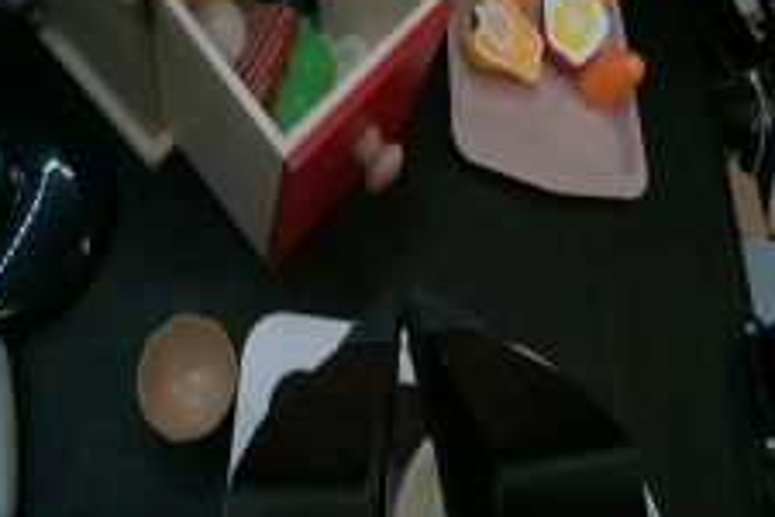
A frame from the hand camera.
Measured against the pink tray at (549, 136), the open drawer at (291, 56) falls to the left in the image.
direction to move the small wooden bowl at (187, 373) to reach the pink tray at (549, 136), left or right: right
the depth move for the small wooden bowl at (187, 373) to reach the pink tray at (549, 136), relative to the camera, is farther
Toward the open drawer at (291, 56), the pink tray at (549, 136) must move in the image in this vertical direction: up.
